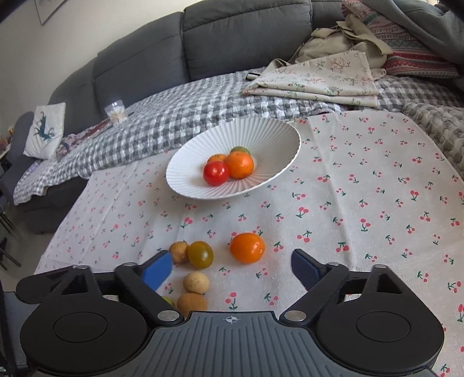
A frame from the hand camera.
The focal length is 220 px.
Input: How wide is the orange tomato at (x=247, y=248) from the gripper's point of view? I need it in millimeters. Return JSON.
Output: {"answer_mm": 33}
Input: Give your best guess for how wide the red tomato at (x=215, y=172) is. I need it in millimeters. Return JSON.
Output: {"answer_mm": 35}
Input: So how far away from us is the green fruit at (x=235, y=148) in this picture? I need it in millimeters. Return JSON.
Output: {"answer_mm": 342}
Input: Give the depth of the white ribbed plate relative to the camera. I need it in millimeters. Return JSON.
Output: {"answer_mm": 339}
